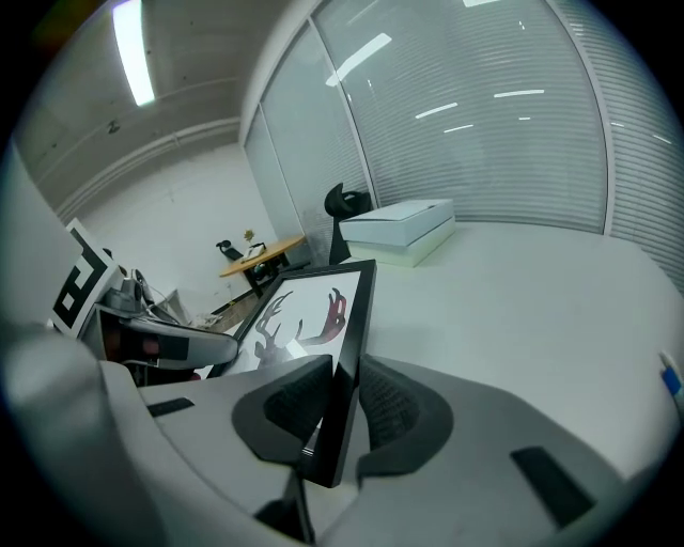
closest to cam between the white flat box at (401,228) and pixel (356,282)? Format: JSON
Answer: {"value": "pixel (356,282)"}
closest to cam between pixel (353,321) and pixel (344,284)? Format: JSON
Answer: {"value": "pixel (353,321)"}
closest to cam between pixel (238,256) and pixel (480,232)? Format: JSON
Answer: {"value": "pixel (480,232)"}
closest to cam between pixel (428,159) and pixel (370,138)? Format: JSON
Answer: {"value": "pixel (428,159)"}
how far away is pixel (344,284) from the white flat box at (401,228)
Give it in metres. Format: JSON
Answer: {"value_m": 0.24}
